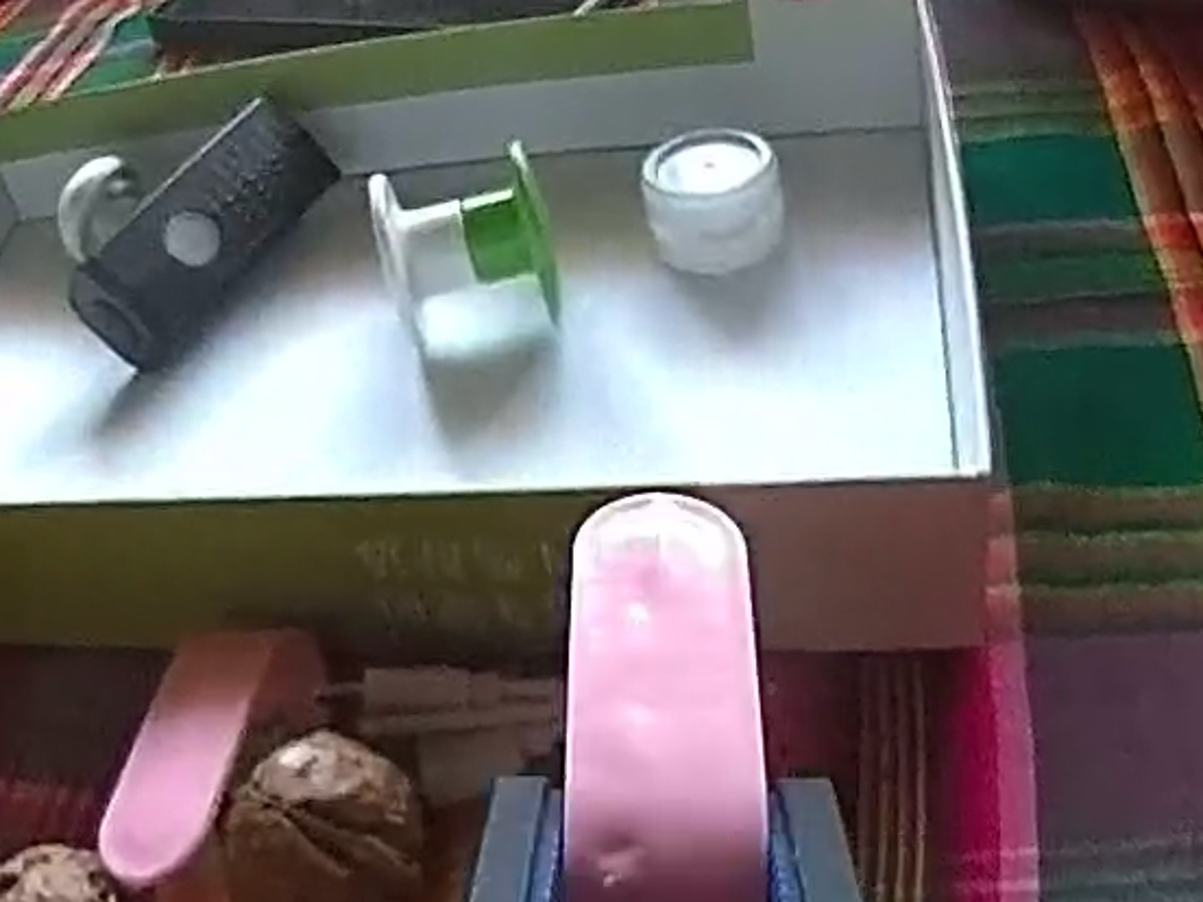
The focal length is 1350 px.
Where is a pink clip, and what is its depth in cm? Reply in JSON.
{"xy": [663, 746], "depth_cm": 11.7}
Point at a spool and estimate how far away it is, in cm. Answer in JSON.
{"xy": [474, 266], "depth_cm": 24.7}
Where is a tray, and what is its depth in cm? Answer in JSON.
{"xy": [310, 561], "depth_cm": 19.0}
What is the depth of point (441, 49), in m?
0.286
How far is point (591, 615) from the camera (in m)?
0.127
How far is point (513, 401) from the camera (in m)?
0.245
